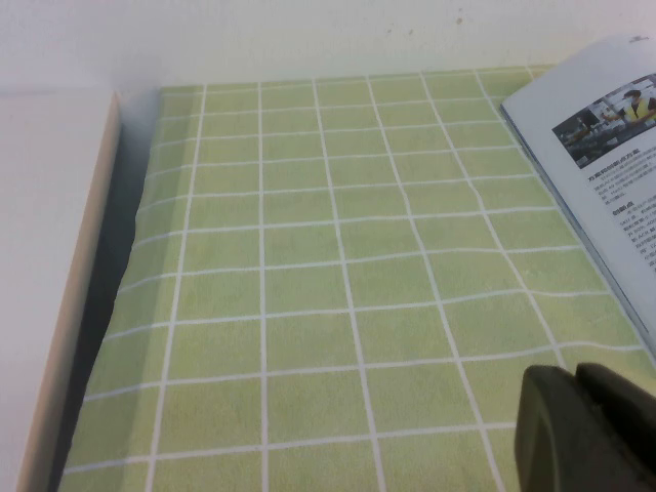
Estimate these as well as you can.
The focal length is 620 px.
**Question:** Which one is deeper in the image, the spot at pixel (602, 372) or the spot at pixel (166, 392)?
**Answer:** spot at pixel (166, 392)

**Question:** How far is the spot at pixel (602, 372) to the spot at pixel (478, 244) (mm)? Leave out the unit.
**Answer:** 301

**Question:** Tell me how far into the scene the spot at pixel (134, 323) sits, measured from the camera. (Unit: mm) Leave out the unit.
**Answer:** 353

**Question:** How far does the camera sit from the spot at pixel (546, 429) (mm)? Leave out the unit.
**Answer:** 91

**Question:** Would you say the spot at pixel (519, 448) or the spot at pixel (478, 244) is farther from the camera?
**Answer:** spot at pixel (478, 244)

